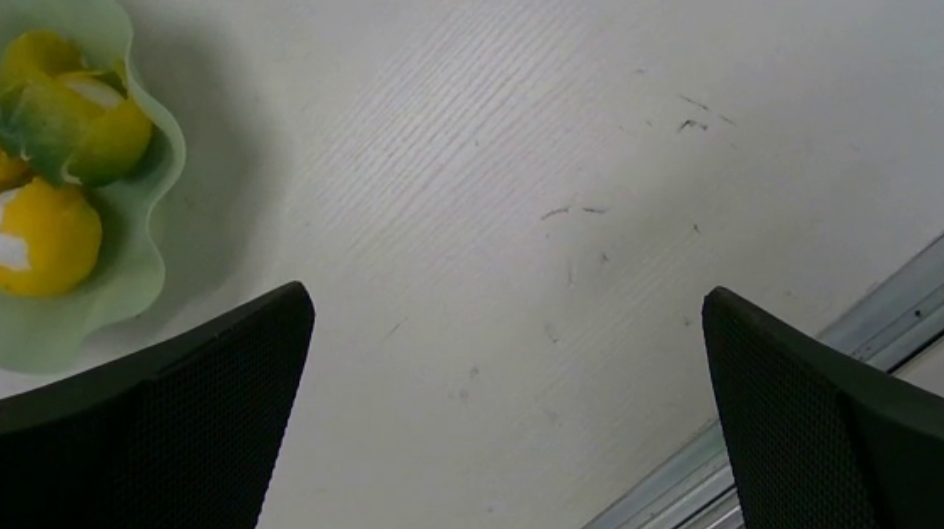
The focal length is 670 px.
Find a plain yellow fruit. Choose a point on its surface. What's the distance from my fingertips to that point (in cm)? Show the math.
Where the fingertips would meet: pixel (505, 302), depth ≈ 14.9 cm
Plain yellow fruit: pixel (46, 227), depth ≈ 36.3 cm
Ahead = object depth - fingertip depth = 36.3 - 14.9 = 21.4 cm
Right of the fingertips ≈ -26.4 cm
Down from the fingertips ≈ -1.7 cm
Straight-line distance = √(ahead² + right² + down²) = √(21.4² + (-26.4)² + (-1.7)²) = 34.0 cm
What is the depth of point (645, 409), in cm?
36.0
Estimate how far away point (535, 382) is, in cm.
37.0
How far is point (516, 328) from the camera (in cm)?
37.0
